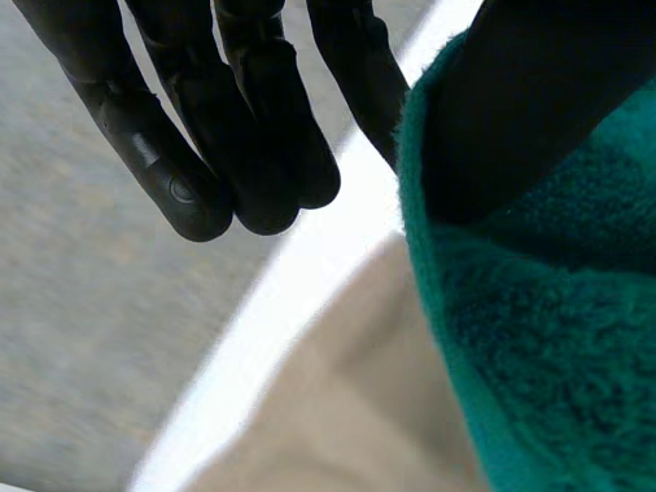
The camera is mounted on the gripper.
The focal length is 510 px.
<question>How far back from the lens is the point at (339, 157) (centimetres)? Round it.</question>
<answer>As far as I can tell, the point at (339, 157) is 59 centimeters from the camera.</answer>
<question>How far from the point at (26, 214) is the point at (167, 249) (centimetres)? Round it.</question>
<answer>In the real scene, the point at (167, 249) and the point at (26, 214) are separated by 13 centimeters, point to point.</answer>
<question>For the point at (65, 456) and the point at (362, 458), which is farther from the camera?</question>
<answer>Of the point at (65, 456) and the point at (362, 458), the one farther from the camera is the point at (65, 456).</answer>
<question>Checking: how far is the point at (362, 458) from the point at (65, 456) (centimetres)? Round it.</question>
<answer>The real-world distance between the point at (362, 458) and the point at (65, 456) is approximately 41 centimeters.</answer>
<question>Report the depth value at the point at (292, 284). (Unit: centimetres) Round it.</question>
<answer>As far as I can tell, the point at (292, 284) is 52 centimeters from the camera.</answer>
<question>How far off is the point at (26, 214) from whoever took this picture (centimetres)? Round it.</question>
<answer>The photo places the point at (26, 214) at a depth of 47 centimeters.</answer>
